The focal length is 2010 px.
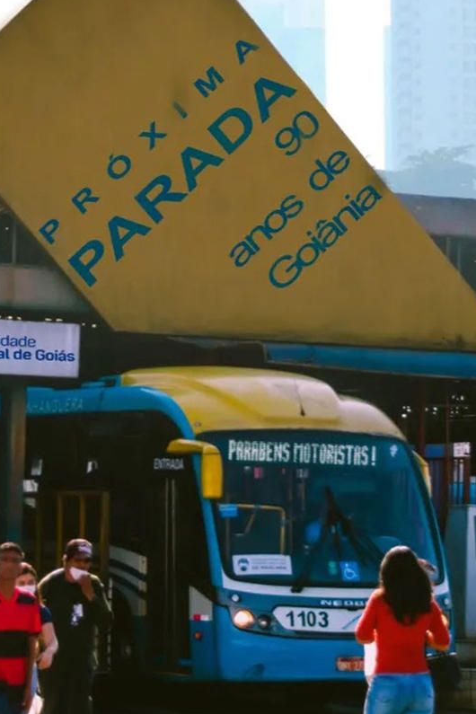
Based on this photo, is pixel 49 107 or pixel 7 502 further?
pixel 49 107

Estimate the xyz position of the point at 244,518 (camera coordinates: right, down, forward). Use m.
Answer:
(0.07, 1.57, 19.61)

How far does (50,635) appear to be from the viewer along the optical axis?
12255 millimetres

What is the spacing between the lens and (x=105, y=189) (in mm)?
27850

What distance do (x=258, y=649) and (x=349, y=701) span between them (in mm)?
4728

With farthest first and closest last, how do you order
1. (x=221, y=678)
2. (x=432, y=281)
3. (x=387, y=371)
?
1. (x=432, y=281)
2. (x=387, y=371)
3. (x=221, y=678)

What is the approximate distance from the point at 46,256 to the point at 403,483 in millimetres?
8788

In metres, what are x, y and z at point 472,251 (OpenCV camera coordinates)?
(3.66, -1.64, 31.36)

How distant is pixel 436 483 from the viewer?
1064 inches

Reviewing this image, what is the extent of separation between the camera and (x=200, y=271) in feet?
94.4

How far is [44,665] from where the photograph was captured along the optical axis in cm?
1222

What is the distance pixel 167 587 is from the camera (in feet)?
65.6

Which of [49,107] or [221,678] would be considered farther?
[49,107]

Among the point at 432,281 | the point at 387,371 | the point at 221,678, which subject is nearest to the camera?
the point at 221,678

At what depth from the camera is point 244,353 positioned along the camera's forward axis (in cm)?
2691

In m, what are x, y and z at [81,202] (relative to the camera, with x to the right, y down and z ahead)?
(-2.16, -2.13, 27.68)

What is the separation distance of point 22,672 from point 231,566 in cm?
769

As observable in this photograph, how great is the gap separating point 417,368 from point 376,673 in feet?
50.3

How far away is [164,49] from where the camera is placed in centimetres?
2867

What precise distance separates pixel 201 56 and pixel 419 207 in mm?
4314

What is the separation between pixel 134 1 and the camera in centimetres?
2869

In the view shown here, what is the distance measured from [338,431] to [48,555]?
12.5 feet

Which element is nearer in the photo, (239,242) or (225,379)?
(225,379)
